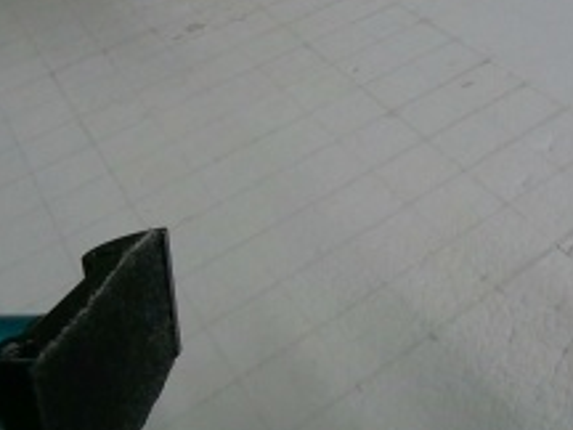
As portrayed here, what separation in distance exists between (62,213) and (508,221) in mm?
147

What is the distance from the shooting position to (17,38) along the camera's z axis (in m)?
0.291

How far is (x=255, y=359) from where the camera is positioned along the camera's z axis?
0.155 metres

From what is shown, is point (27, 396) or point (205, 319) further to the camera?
point (205, 319)

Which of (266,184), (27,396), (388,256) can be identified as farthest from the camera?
(266,184)

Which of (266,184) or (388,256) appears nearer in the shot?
(388,256)

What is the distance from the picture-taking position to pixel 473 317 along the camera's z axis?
5.99 inches

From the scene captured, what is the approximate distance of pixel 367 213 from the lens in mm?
182

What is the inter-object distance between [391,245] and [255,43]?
12.4 centimetres

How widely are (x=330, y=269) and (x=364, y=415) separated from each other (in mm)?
46

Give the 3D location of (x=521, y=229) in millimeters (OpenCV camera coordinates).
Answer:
(71, 4, 169)

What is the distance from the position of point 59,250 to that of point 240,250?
59 mm

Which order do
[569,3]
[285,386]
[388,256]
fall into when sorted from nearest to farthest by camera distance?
1. [285,386]
2. [388,256]
3. [569,3]

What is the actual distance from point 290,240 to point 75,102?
122 mm

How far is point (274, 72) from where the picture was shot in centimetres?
23.8

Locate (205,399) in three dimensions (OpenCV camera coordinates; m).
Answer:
(-0.021, 0.048, 0.150)

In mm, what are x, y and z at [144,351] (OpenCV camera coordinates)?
(-22, 22, 94)

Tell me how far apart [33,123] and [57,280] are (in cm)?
8.5

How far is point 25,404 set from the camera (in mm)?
66

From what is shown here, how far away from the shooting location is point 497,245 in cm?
16.6

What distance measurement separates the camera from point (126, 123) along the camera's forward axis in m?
0.232

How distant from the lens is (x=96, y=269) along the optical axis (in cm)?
8.8

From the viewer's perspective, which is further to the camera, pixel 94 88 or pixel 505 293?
pixel 94 88
